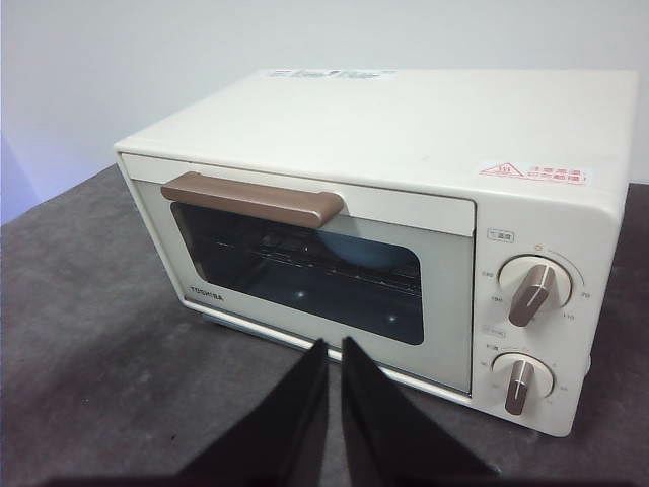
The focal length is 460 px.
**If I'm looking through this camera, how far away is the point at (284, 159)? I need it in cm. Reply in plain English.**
It's about 30.5cm away.

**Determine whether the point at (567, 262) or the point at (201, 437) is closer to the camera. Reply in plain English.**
Closer: the point at (567, 262)

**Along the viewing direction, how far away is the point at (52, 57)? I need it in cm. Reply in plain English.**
That's 90.3cm.

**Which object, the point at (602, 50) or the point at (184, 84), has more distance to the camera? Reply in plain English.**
I think the point at (184, 84).

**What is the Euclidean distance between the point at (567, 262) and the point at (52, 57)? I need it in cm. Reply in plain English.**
That's roughly 102.1cm.

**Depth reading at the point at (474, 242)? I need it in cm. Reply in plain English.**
25.4cm, roughly.

